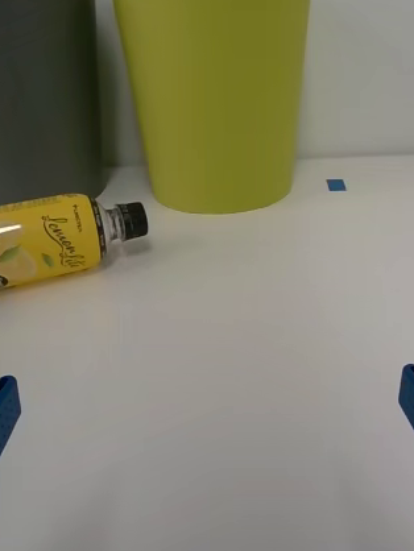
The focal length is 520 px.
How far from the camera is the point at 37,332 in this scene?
1.184ft

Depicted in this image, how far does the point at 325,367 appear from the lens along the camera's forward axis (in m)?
0.31

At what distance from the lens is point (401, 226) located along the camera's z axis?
476 mm

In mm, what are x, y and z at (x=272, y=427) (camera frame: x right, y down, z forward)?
(34, 78, 273)

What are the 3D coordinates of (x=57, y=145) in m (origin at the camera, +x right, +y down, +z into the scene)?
(-0.152, -0.132, 0.518)

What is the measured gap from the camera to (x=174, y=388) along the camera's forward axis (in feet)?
1.00

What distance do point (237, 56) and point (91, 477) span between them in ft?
1.15

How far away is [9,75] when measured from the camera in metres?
0.46

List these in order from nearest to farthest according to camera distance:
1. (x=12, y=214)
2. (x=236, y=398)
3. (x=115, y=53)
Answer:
(x=236, y=398), (x=12, y=214), (x=115, y=53)

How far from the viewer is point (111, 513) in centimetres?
23.6

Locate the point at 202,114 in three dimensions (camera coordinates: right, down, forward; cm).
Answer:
(-0.4, -14.9, 46.6)

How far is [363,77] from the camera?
0.62m

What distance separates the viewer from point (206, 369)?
31.7 centimetres

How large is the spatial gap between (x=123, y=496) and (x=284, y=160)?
379mm

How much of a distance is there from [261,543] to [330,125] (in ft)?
1.80

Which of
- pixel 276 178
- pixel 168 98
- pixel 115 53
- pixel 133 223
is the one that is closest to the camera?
pixel 133 223

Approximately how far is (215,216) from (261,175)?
0.203ft

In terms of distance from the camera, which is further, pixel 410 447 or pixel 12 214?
pixel 12 214

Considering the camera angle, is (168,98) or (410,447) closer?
(410,447)

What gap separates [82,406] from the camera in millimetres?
295

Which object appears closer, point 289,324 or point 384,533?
point 384,533

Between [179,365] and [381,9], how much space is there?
0.50m

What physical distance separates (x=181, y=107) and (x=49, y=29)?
139 millimetres
